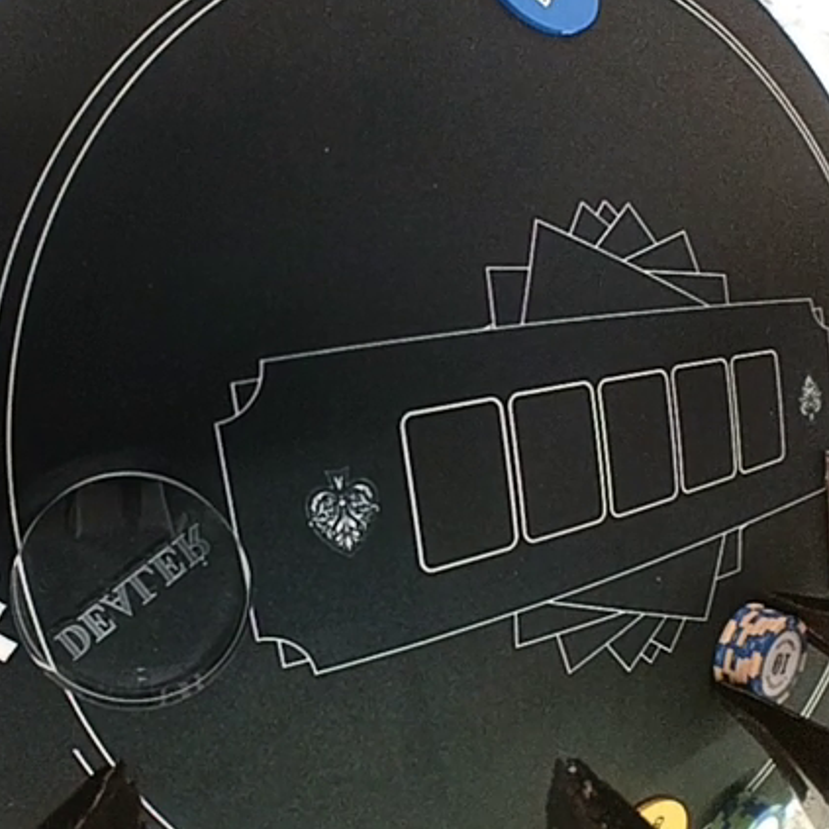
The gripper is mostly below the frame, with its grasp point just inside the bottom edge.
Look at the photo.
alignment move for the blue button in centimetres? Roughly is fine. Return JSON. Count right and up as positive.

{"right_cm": 8, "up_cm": 15}

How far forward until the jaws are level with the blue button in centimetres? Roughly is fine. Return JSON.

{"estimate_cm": 17}

